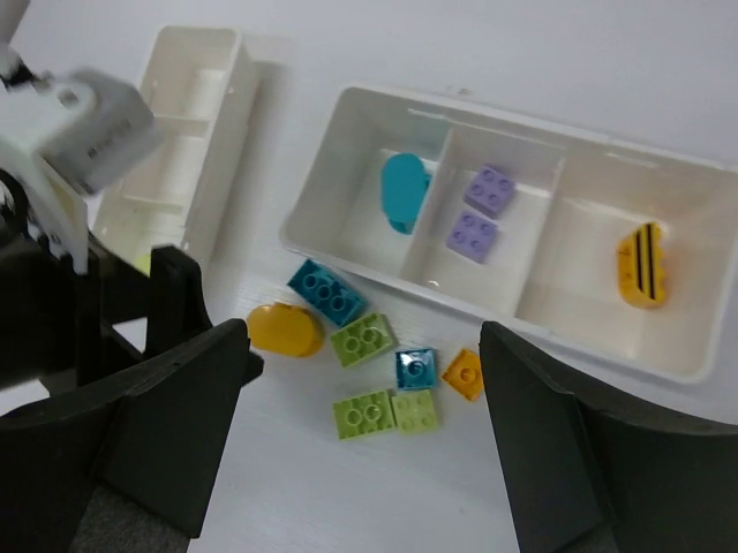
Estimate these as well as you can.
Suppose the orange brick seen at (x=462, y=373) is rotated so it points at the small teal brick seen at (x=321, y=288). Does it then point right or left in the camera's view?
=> left
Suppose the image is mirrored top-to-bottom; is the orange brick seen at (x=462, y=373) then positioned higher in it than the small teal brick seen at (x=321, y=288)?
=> yes
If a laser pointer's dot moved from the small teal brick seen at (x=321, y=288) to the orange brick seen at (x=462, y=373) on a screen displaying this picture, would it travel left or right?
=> right
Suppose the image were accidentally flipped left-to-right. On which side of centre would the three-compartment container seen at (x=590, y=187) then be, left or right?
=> left
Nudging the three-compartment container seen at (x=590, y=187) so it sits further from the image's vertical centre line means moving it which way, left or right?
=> right
